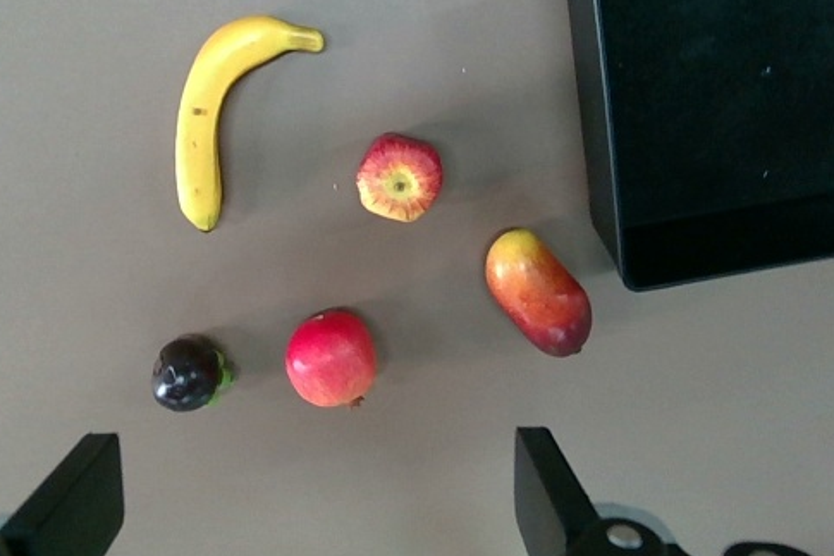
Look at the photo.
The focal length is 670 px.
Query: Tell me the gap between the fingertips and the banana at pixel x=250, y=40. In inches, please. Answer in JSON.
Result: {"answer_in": 15.4}
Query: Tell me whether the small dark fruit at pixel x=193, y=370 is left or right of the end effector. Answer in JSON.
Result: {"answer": "left"}
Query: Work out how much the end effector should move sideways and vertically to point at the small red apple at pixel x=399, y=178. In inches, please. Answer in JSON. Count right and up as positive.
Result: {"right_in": 1.4, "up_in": 1.7}
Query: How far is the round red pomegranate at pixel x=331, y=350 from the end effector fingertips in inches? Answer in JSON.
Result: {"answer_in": 15.3}
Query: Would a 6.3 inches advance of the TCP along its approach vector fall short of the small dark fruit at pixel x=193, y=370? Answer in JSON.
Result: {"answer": true}
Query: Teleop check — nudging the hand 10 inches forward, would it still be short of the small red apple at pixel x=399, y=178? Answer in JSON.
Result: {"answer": true}
